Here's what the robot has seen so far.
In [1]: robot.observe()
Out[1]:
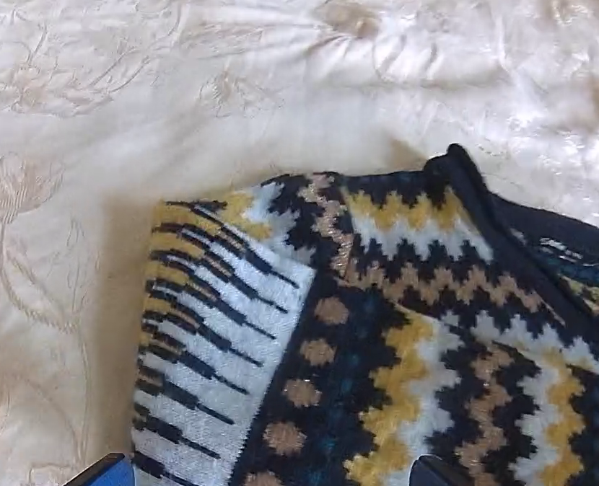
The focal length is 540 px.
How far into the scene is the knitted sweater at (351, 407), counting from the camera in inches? 7.0 in
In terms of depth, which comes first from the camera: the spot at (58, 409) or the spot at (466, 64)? The spot at (58, 409)
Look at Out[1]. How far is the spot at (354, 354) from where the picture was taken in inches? 7.5 in
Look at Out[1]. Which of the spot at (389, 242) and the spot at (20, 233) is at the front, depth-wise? The spot at (20, 233)
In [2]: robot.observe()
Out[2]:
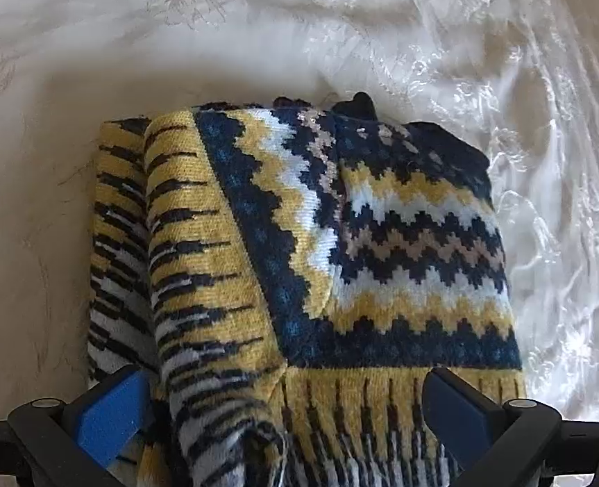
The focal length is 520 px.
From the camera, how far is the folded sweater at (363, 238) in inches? 8.7 in
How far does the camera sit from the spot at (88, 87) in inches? 8.3 in
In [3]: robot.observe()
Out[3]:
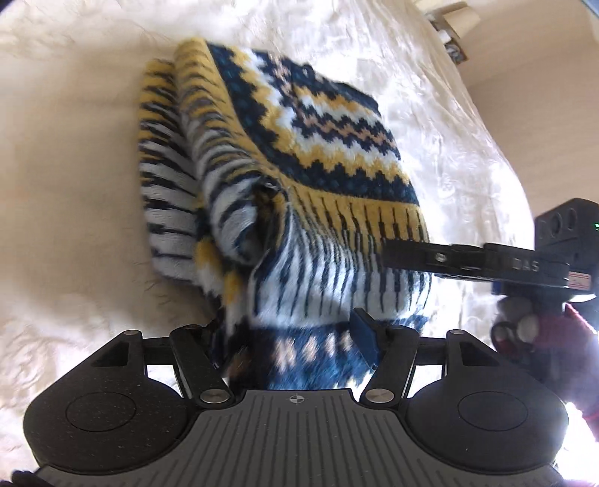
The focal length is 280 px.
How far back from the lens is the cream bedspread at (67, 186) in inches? 4.1 in
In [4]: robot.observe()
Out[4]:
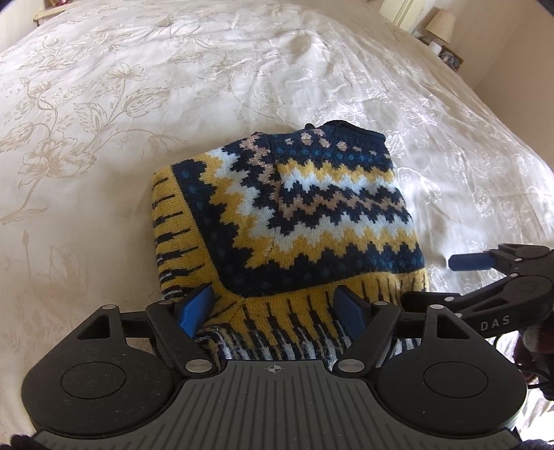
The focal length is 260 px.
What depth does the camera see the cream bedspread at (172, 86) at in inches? 9.8 in
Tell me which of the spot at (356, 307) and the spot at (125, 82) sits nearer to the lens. The spot at (356, 307)
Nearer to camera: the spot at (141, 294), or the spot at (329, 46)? The spot at (141, 294)
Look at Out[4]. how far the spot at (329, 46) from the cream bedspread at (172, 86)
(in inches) 16.6 in
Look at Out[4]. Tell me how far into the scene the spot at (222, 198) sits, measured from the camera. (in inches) 6.9 in
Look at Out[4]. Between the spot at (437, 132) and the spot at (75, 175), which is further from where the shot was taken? The spot at (437, 132)
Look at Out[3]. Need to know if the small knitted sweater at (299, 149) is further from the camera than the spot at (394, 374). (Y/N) Y
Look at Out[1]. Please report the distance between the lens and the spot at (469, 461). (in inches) 6.8 in
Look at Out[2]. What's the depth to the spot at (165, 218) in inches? 6.9 in
